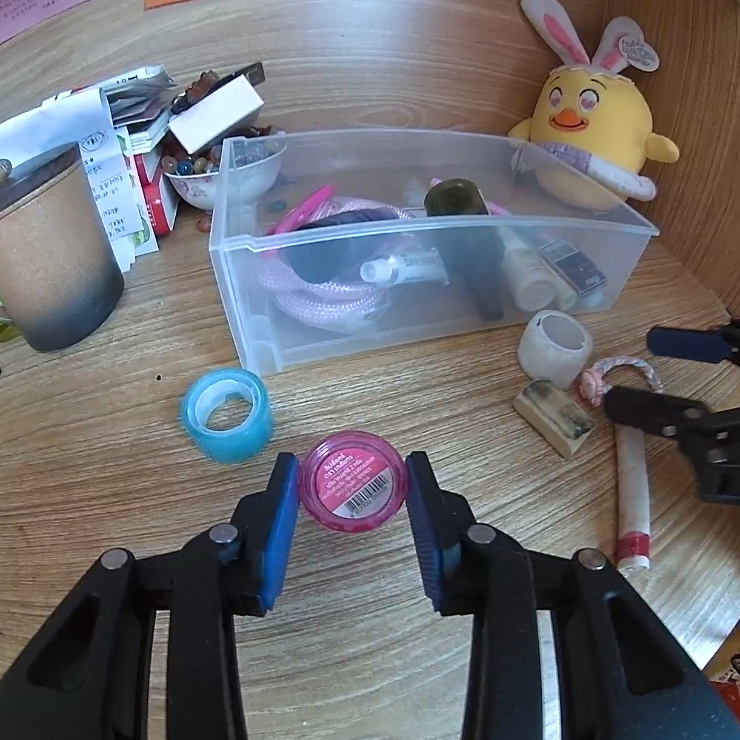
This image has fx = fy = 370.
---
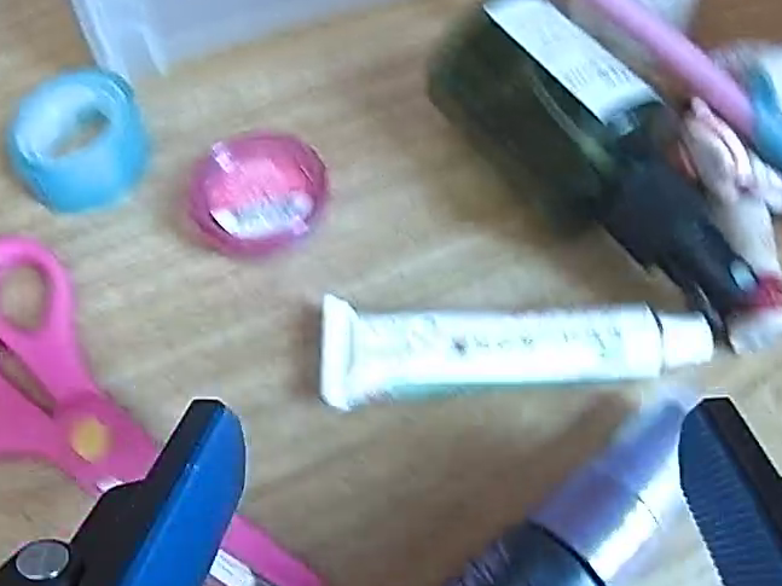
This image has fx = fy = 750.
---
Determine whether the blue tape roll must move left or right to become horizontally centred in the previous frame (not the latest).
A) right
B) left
A)
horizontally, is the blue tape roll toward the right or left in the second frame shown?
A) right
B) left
B)
